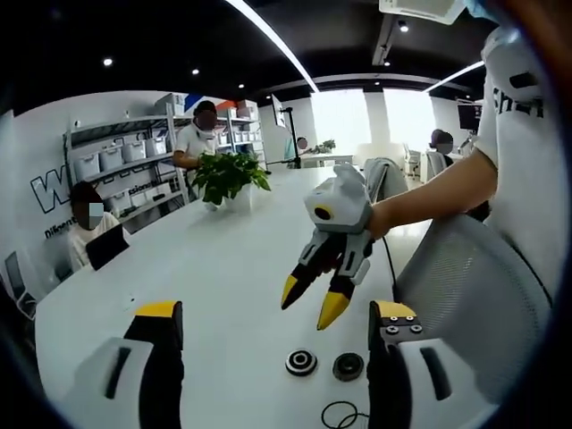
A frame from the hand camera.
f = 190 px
For this image, determine the depth of the spot at pixel (189, 74).
[A] 2.56m
[B] 1.30m
-> [A] 2.56m
In terms of distance to the camera, which is greater: the potted plant at pixel (227, 174) or the spot at pixel (403, 87)?
[A] the potted plant at pixel (227, 174)
[B] the spot at pixel (403, 87)
-> [B] the spot at pixel (403, 87)
I'm wondering how far the potted plant at pixel (227, 174) is from the spot at pixel (221, 103).
[A] 2.53m
[B] 4.23m
-> [B] 4.23m
